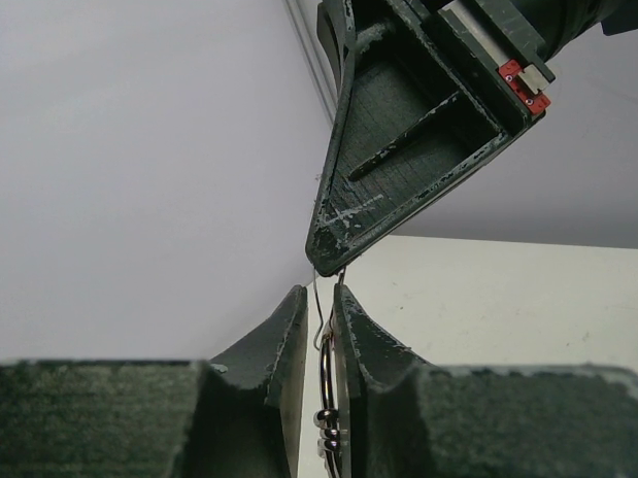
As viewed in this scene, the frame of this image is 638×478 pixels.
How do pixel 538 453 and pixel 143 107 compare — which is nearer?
pixel 538 453

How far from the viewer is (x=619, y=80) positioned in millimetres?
548

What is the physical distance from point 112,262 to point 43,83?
0.920 ft

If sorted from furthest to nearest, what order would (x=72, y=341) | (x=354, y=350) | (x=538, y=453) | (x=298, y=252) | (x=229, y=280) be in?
1. (x=298, y=252)
2. (x=229, y=280)
3. (x=72, y=341)
4. (x=354, y=350)
5. (x=538, y=453)

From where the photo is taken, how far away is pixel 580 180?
0.650 metres

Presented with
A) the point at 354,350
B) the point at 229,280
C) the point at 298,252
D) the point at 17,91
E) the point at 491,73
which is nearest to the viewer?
the point at 354,350

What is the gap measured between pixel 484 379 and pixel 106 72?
753 millimetres

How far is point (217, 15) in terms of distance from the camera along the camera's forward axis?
75.6 centimetres

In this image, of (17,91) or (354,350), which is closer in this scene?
(354,350)

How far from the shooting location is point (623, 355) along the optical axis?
0.451 metres

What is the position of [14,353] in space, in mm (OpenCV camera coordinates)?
(-440, 166, 579)

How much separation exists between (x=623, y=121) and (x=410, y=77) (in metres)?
0.590

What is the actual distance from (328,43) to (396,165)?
76 millimetres

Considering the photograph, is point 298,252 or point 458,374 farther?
point 298,252

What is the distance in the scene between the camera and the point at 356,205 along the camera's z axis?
0.143 meters

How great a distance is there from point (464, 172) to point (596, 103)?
0.594 m

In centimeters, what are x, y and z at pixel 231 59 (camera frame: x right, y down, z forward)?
(-16.8, -34.6, 77.8)

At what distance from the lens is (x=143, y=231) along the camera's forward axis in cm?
68.8

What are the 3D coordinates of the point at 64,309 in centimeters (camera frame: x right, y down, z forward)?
(-39.1, 10.8, 61.6)

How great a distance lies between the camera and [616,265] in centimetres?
57.8

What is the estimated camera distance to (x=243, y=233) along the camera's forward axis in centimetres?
81.4

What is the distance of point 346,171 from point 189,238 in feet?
2.119

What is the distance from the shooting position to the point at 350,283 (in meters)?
0.822
